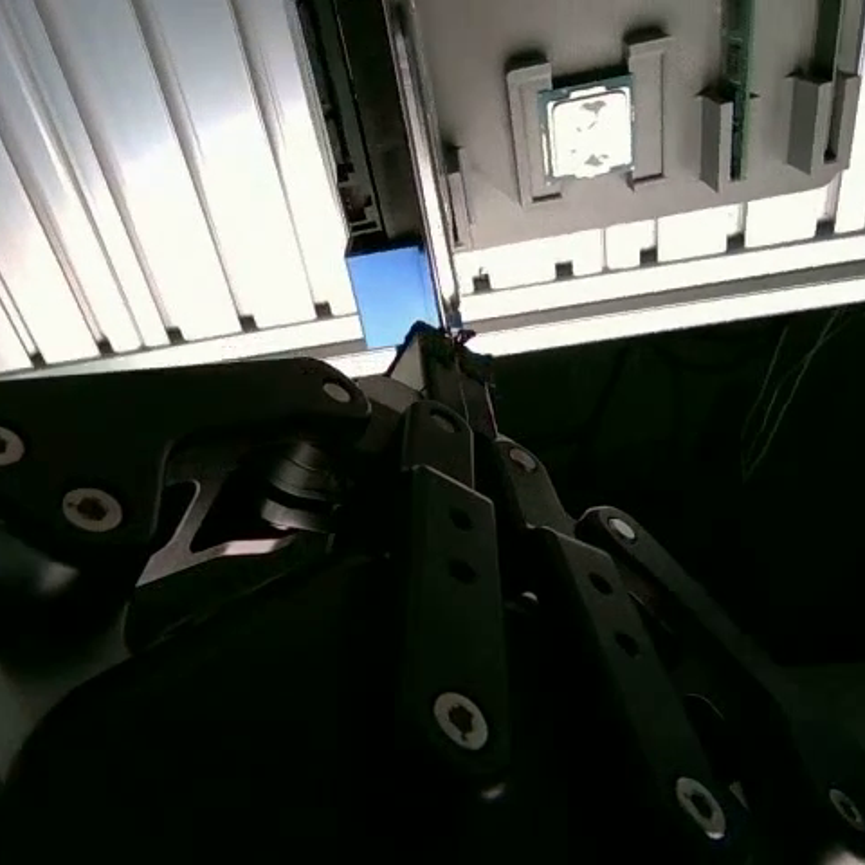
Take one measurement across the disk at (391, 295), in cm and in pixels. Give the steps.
Physical size ≈ 2.0 cm
Edges: (357, 303), (432, 287)
Apparent size = √((432 − 357)² + (303 − 287)²) = 77 px
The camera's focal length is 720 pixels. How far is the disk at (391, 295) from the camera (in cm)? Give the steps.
Distance from the camera = focal length × physical size / apparent size = 720 × 2.0 / 77 = 18.7 cm
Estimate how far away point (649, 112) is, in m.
0.28
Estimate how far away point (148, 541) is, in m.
0.07
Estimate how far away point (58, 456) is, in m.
0.07
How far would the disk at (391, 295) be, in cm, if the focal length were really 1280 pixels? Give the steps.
Distance from the camera = focal length × physical size / apparent size = 1280 × 2.0 / 77 = 33.2 cm
